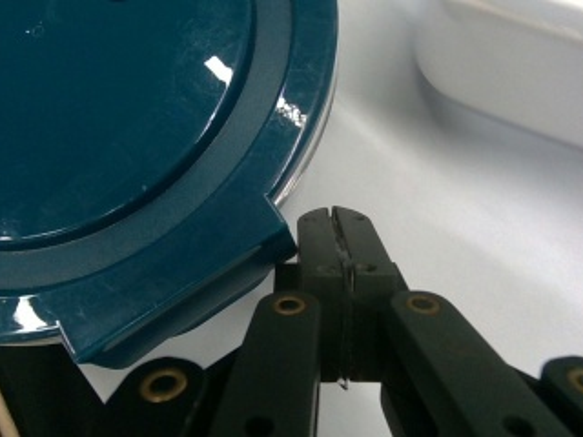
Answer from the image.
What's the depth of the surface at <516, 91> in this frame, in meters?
~0.130 m
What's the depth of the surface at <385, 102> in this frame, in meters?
~0.162 m
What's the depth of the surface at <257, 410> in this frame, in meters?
~0.049 m
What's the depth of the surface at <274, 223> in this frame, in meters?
~0.083 m
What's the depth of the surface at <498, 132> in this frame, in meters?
~0.154 m
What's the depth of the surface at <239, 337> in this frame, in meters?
~0.140 m
